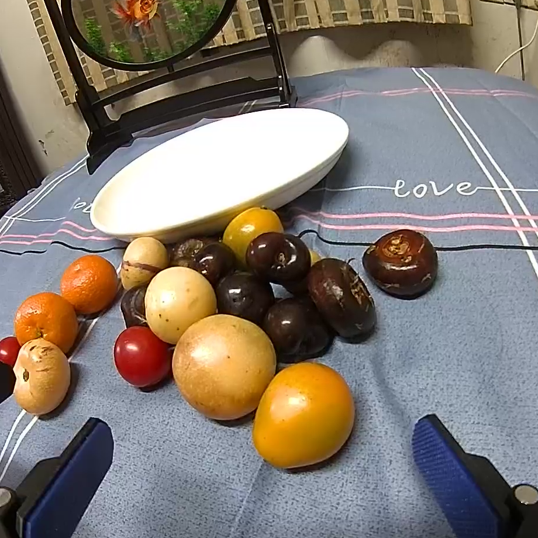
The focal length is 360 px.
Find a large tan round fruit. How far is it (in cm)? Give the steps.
Location: (226, 358)
Endpoints: (198, 410), (246, 320)
Apparent size = √((246 − 198)² + (410 − 320)²) = 102 px
Real size ≈ 4.4 cm
Distance from the camera = focal length × real size ÷ apparent size = 360 × 4.4 ÷ 102 = 15.5 cm
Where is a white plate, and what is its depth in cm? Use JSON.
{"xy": [183, 189], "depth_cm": 34.3}
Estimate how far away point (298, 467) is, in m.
0.135
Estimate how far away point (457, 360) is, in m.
0.148
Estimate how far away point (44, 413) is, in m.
0.180
